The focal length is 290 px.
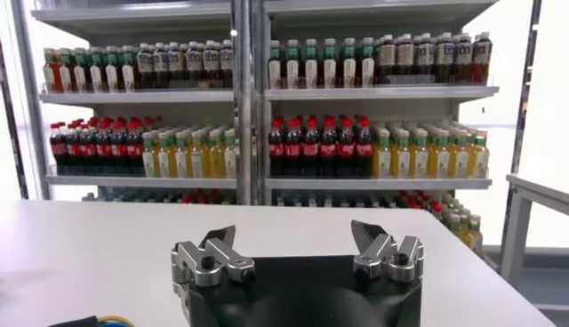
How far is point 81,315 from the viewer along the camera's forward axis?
33.0 cm

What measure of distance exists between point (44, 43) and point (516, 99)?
274.3cm

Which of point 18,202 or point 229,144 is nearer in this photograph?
point 18,202

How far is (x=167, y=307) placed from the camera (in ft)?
1.120

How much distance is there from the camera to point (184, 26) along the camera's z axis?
1311 mm

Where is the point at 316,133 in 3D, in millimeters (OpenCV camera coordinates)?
(119, -126, 1180)

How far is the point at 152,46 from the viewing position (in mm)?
1218

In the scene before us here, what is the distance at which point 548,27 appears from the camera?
141.6 centimetres

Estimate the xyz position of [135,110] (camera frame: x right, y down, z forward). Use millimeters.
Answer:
(-800, -285, 1523)

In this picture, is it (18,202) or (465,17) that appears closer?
(18,202)

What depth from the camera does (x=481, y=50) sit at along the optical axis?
1.070 metres

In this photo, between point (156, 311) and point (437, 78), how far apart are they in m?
1.200

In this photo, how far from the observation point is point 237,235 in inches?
20.83

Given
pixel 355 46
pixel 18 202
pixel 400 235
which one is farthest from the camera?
pixel 355 46

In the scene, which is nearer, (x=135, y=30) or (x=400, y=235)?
(x=400, y=235)

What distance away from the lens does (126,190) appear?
1.463 metres

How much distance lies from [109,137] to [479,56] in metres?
1.534

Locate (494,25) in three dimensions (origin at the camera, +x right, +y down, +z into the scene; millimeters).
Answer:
(1021, -687, 1421)

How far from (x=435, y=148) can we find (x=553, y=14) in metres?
1.012

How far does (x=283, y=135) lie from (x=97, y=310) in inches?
36.29

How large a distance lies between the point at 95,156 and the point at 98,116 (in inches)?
17.37

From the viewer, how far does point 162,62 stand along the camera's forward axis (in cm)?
120.1

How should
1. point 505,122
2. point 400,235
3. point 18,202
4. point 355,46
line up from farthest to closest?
point 505,122 → point 355,46 → point 18,202 → point 400,235
